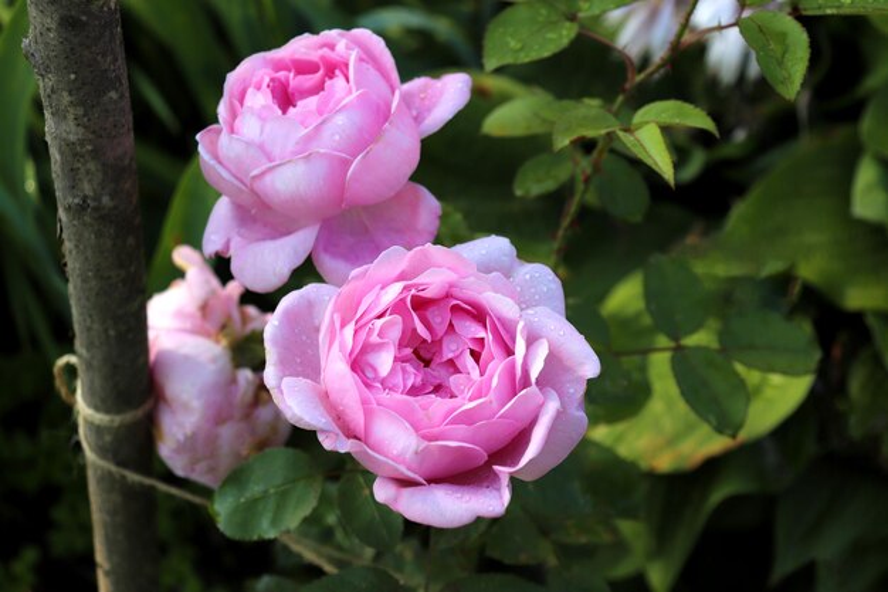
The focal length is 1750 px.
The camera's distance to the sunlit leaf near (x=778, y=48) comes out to 55 centimeters.
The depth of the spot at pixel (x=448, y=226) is 61 centimeters.
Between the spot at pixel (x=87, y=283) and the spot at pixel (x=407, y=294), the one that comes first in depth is the spot at pixel (x=407, y=294).
